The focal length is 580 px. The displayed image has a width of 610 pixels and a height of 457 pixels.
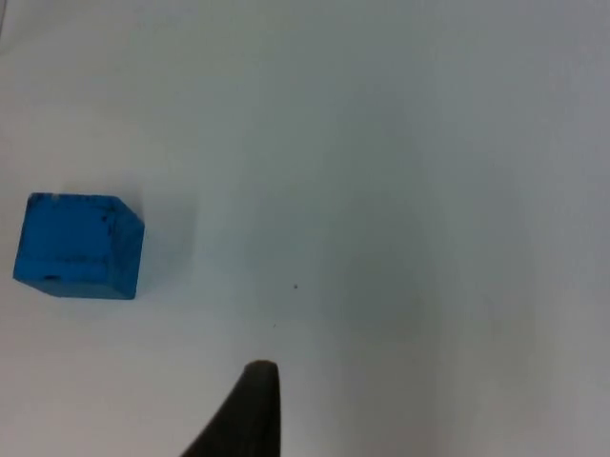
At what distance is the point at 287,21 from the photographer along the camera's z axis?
16.30 inches

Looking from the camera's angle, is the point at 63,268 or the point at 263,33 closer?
the point at 63,268

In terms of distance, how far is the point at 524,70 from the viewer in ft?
1.30

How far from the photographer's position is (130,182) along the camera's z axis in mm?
380

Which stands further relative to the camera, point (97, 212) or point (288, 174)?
point (288, 174)

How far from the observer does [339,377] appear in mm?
339

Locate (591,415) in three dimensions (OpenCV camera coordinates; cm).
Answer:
(16.2, 9.6, 33.0)

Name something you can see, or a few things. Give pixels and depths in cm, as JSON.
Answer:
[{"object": "block", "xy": [78, 246], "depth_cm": 31.5}]

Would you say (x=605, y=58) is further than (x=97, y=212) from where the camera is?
Yes

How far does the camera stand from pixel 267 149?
0.39 meters

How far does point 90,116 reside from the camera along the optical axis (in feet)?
1.30

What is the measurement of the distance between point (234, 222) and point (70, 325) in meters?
0.12

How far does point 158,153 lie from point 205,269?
0.286 ft

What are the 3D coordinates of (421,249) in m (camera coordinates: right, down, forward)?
(0.073, 0.003, 0.361)

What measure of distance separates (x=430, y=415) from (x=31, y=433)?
22.7 centimetres

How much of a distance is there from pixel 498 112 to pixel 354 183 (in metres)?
0.11

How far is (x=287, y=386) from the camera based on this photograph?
0.34 metres

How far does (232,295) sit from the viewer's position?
1.167ft
